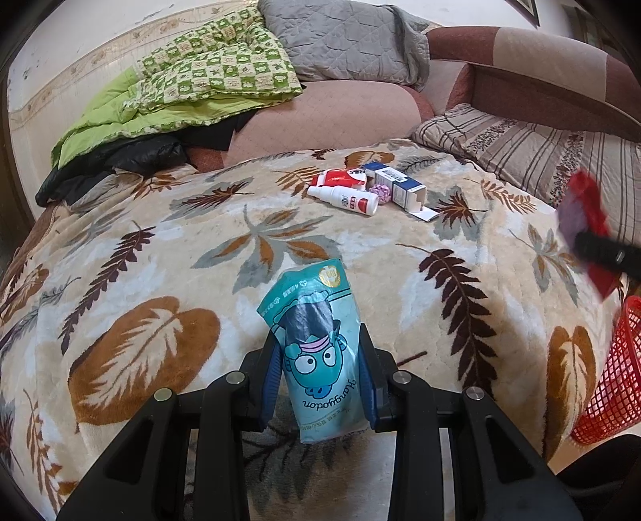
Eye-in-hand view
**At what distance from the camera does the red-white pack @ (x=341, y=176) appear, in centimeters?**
34.6 centimeters

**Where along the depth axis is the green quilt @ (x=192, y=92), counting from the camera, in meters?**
0.404 meters

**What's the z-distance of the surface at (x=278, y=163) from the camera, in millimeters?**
476 millimeters

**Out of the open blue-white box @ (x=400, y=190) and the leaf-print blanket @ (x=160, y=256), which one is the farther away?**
the open blue-white box

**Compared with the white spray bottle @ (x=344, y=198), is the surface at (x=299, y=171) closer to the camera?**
no

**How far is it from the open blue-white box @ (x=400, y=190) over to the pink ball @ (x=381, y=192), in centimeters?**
2.7 centimeters

